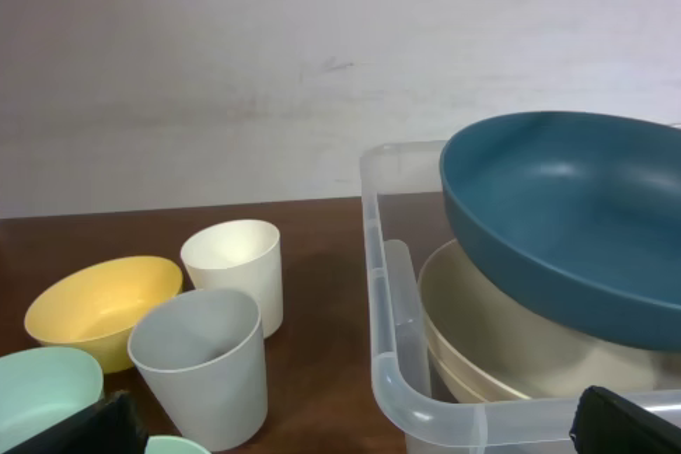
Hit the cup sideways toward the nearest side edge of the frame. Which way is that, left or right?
left
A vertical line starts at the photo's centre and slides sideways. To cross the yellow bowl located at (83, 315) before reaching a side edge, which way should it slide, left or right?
left
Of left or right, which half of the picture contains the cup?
left
